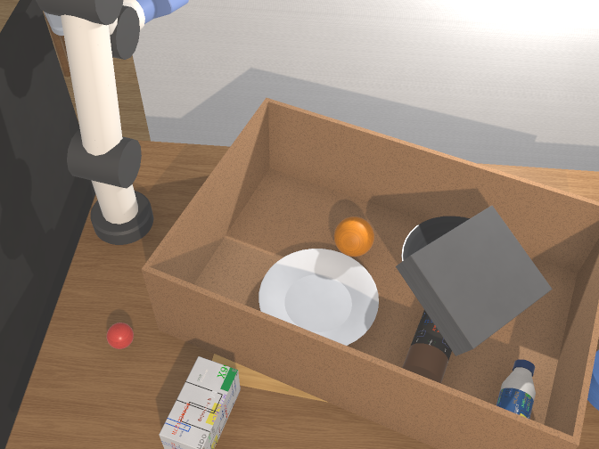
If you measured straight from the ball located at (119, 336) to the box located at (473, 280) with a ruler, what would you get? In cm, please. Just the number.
53.1

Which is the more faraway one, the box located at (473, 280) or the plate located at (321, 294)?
plate

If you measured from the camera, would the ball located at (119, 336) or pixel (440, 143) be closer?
ball located at (119, 336)

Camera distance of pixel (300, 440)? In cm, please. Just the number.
95.0

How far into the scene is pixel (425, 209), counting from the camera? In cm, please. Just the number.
118.1

